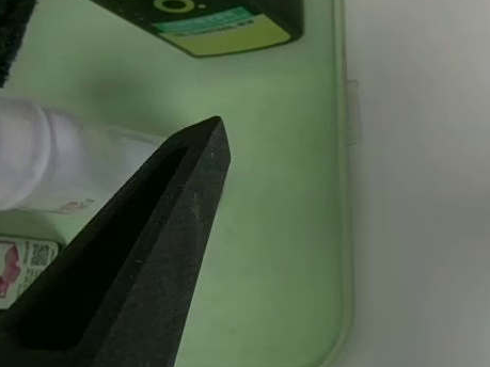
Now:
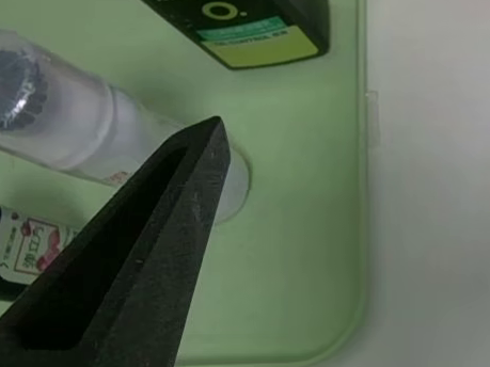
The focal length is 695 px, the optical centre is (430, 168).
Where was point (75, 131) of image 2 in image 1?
[6, 171]
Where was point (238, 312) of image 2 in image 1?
[217, 325]
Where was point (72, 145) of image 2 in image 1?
[5, 187]
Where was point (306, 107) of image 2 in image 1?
[281, 99]
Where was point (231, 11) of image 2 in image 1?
[186, 4]
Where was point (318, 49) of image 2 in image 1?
[291, 35]
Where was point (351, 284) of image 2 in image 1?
[336, 296]
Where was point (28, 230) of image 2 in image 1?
out of view
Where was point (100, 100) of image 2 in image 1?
[34, 130]
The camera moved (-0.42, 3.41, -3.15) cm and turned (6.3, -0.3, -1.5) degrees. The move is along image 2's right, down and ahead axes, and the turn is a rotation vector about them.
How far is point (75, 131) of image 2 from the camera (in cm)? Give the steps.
Match in image 1: (6, 171)
Lens distortion: small
Corrected for the turn = (6, 171) rotated by (-6.3, 0.3, 1.5) degrees = (8, 236)
Parallax in y = 236 - 131 = 105 px
Pixels from centre = 236 - 168 = 68 px
Depth = (focal length · move down - pixels from centre · move ahead) / parallax = (695 · 3.41 - 68 · (-3.15)) / 105 = (2369.95 - (-214.2)) / 105 = 2584.15 / 105 = 24.6 cm
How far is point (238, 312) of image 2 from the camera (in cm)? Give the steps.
Match in image 1: (217, 325)
Lens distortion: small
Corrected for the turn = (217, 325) rotated by (-6.3, 0.3, 1.5) degrees = (209, 402)
Parallax in y = 402 - 312 = 90 px
Pixels from centre = 402 - 168 = 234 px
Depth = (focal length · move down - pixels from centre · move ahead) / parallax = (695 · 3.41 - 234 · (-3.15)) / 90 = (2369.95 - (-737.1)) / 90 = 3107.05 / 90 = 34.5 cm
